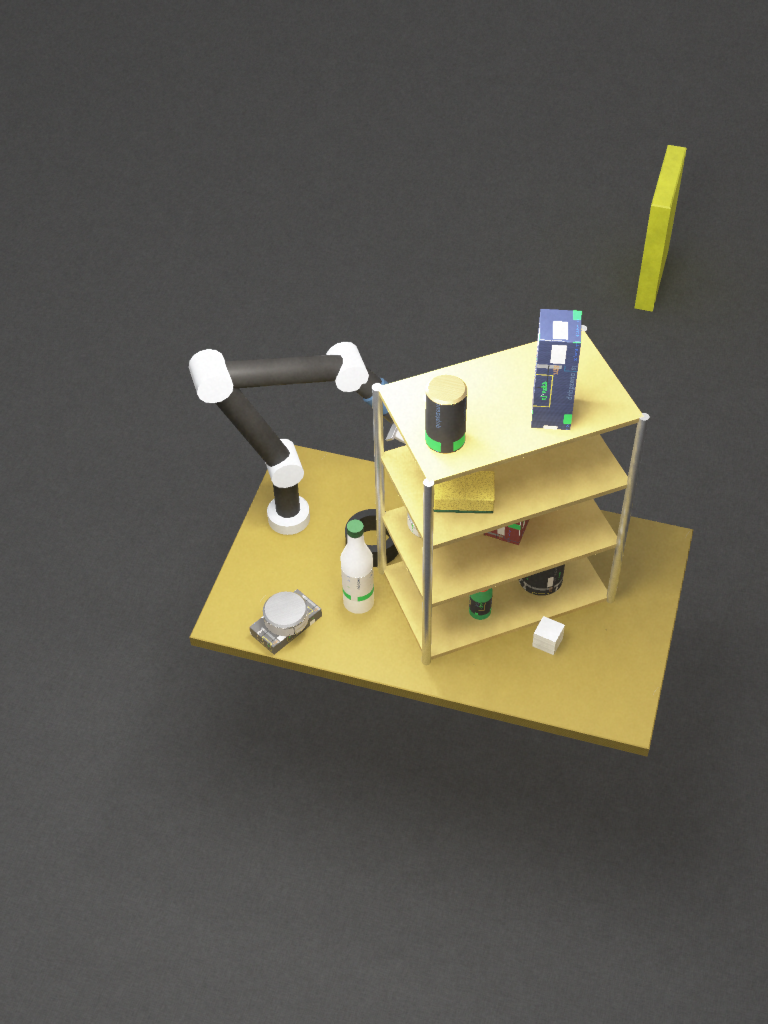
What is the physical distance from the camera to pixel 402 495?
2.44m

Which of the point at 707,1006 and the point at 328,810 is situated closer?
the point at 707,1006

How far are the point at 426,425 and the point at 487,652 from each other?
1.892 ft

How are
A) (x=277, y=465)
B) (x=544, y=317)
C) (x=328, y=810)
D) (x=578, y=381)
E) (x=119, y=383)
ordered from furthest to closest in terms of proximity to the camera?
(x=119, y=383) > (x=328, y=810) > (x=277, y=465) > (x=578, y=381) > (x=544, y=317)

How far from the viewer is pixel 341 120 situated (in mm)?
4832

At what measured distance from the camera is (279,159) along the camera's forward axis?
15.408 ft

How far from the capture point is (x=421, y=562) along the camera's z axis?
2.56 meters

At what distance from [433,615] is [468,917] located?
0.74 metres

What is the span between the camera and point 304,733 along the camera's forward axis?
3.29 m

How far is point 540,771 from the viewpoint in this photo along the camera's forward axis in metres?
3.21

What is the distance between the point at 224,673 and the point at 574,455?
1257 mm

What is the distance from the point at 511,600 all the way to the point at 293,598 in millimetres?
420

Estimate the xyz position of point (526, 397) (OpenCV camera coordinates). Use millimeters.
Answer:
(239, -192, 2355)

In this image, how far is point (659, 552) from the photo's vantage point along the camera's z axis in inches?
109.82

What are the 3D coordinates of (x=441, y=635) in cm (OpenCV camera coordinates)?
(10.9, 23.4, 265.7)

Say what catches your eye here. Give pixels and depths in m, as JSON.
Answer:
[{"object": "block", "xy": [548, 635], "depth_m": 2.613}, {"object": "bottle", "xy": [481, 604], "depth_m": 2.640}]

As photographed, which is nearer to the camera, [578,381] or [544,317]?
[544,317]

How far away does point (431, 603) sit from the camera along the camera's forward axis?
2.48 meters
